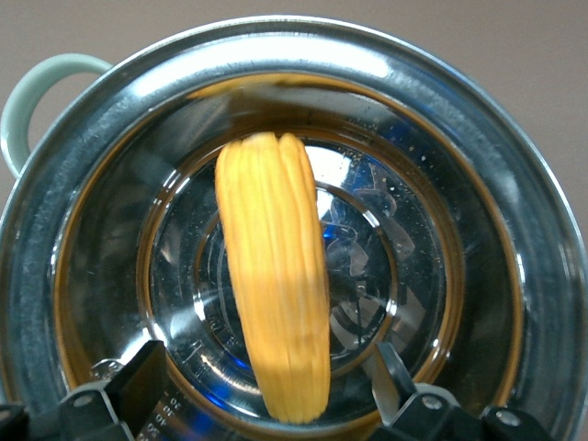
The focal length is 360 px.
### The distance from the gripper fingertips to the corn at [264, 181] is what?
approximately 78 mm

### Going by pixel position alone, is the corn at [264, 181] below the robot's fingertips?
no

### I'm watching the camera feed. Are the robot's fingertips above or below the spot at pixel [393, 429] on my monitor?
above

